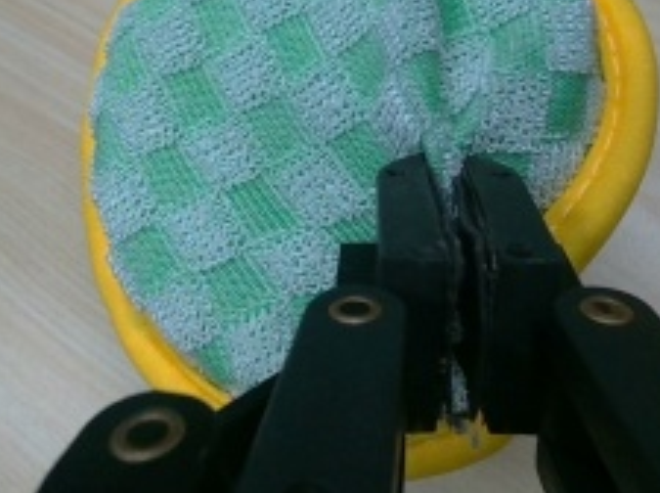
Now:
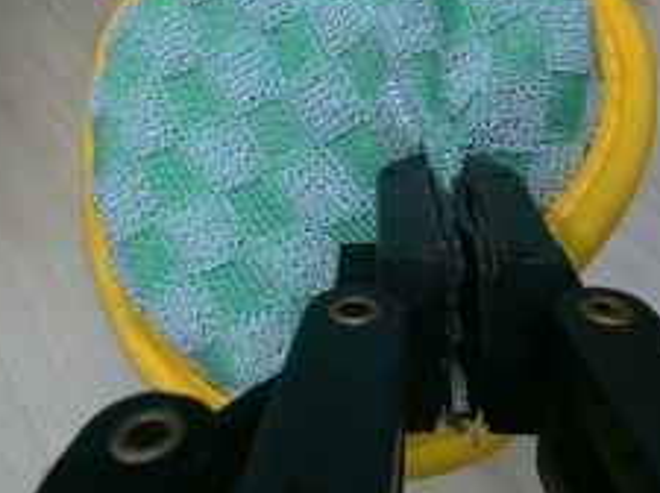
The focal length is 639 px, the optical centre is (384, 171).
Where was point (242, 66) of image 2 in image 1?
moved
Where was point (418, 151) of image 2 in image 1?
moved
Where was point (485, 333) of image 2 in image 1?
on the gripper
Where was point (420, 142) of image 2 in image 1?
moved
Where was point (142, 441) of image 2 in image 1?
on the gripper
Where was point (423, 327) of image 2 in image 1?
on the gripper
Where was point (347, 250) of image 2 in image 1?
on the gripper
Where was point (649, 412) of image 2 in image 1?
on the gripper
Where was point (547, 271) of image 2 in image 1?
on the gripper
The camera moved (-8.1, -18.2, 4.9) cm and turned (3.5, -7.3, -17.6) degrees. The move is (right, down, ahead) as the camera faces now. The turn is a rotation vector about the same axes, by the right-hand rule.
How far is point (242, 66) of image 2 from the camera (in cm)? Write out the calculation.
Match in image 1: it moved, so can't triangulate
Depth ≈ 12.2 cm
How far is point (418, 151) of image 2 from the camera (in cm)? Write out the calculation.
Match in image 1: it moved, so can't triangulate
Depth ≈ 10.8 cm
